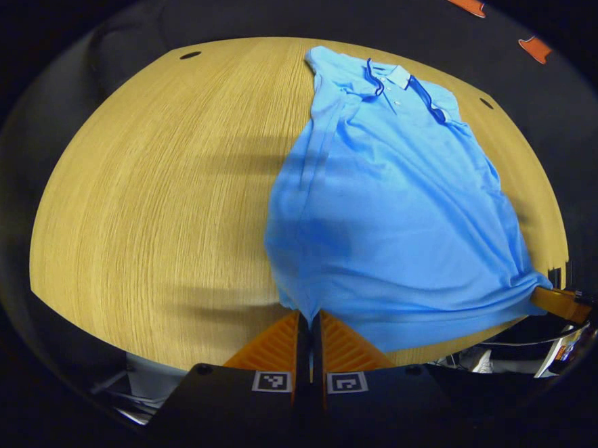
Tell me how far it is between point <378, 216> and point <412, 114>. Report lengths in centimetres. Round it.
22 centimetres
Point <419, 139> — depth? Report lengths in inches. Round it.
9 inches
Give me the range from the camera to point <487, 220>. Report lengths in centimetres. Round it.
19 centimetres
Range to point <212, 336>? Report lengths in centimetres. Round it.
15 centimetres
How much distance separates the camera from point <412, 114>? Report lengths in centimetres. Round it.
26 centimetres
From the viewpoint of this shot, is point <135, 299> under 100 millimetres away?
no
